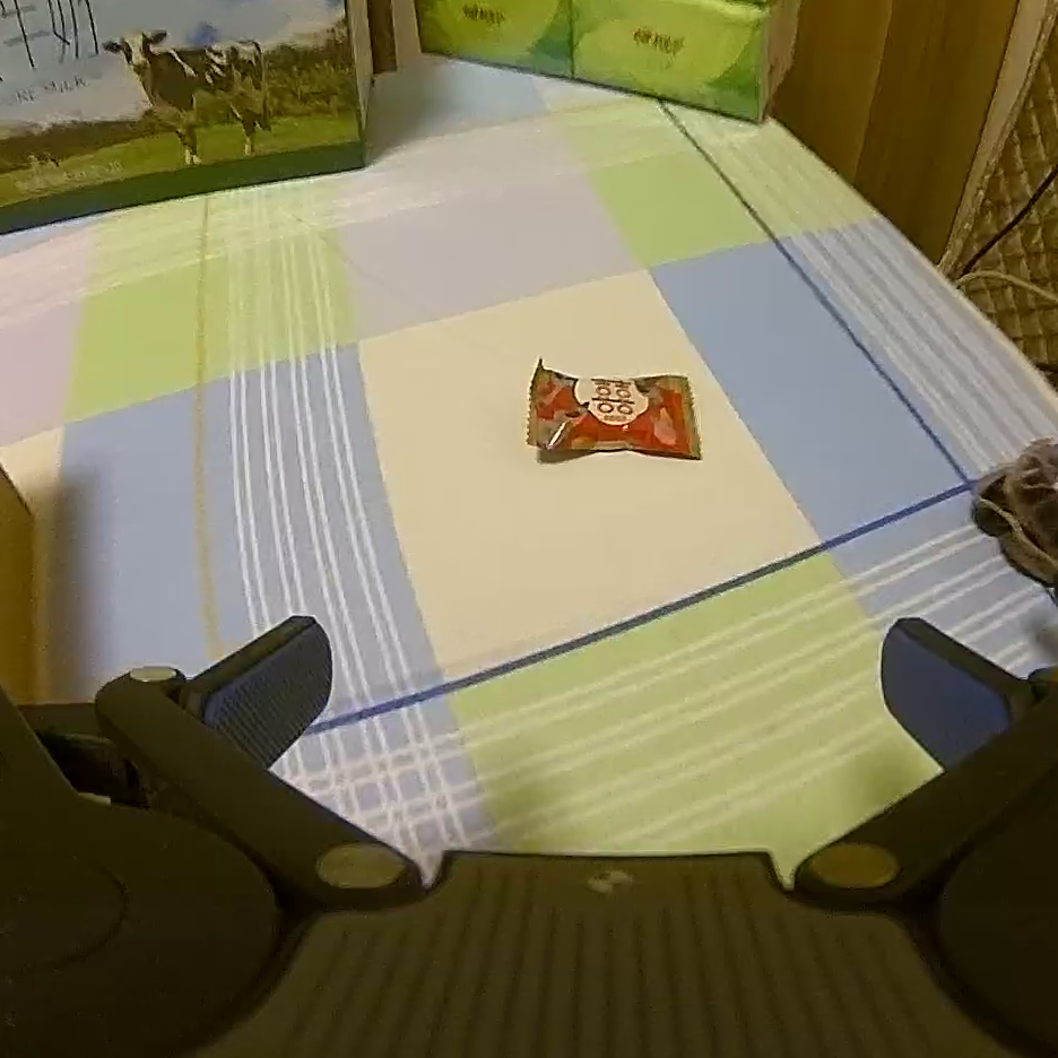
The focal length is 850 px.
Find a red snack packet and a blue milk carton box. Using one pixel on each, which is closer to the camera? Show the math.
Red snack packet: at (589, 413), depth ≈ 32.7 cm
Blue milk carton box: at (150, 20), depth ≈ 36.8 cm
Depths: 32.7 < 36.8
Closer: red snack packet
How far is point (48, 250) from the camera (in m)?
0.418
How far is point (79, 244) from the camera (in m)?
0.422
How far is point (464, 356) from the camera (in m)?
0.369
